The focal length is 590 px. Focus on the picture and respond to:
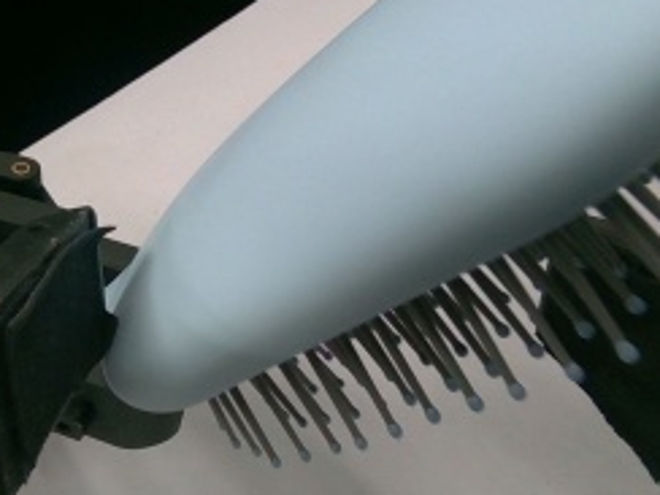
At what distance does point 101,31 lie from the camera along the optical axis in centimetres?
108.3

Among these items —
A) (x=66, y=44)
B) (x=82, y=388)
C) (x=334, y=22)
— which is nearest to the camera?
(x=82, y=388)

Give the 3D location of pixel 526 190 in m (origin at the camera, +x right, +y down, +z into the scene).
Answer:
(0.021, -0.006, 0.065)

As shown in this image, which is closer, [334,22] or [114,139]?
[114,139]

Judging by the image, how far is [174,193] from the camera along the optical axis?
330 mm

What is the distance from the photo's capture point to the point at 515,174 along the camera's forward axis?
2.55 inches

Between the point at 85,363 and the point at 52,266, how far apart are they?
0.066 ft

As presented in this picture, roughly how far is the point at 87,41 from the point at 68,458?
3.444 ft

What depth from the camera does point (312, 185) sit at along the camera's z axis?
2.81 inches

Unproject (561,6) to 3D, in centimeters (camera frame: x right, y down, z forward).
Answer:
(2.4, -2.5, 6.2)

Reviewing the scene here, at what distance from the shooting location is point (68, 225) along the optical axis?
0.268 feet

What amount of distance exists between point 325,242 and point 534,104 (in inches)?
1.06

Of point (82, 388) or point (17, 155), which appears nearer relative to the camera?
point (82, 388)

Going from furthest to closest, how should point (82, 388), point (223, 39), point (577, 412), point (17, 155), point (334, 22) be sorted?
point (223, 39), point (334, 22), point (577, 412), point (17, 155), point (82, 388)

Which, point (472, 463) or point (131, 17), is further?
point (131, 17)

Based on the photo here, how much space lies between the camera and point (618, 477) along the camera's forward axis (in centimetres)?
15.6

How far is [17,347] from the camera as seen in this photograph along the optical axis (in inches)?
2.51

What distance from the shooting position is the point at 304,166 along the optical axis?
2.86 inches

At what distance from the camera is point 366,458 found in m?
0.18

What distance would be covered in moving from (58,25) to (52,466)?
3.384 ft

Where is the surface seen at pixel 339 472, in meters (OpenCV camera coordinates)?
(0.002, 0.066, 0.177)

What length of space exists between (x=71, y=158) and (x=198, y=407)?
274mm
